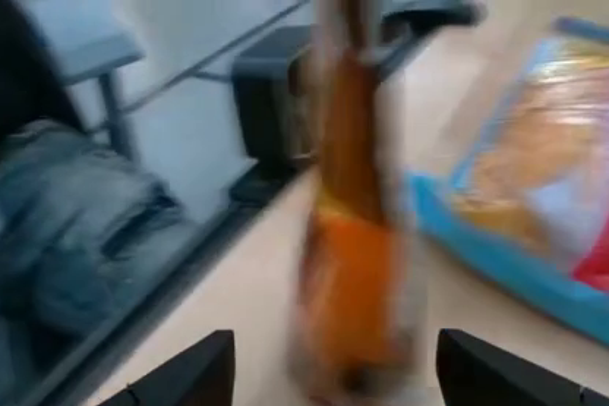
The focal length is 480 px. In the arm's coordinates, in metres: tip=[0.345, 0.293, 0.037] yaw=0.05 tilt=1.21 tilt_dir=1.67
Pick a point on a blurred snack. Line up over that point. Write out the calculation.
Blurred snack: pixel (353, 293)
Spot straight below the gripper: (335, 347)
Error right in the image ≈ 0.004 m
Error up in the image ≈ -0.011 m, after correcting for the viewing angle (in raw pixels, the point is above the landing spot)
Image right, in the arm's axes = (cos(yaw), sin(yaw)) = (cos(0.05), sin(0.05)) = (0.999, 0.050)
Image up, in the arm's axes = (-sin(yaw), cos(yaw)) = (-0.050, 0.999)
Move = error right * image right + error up * image up = 0.004 * (0.999, 0.050) + (-0.011) * (-0.050, 0.999) = (0.005, -0.011) m
Goal = tip + move = (0.345, 0.293) + (0.005, -0.011) = (0.350, 0.282) m
Length of the move = sqrt(0.005^2 + (-0.011)^2) = 0.012 m
Lined up before the move (within 0.02 m)? 0.012 < 0.02, so yes
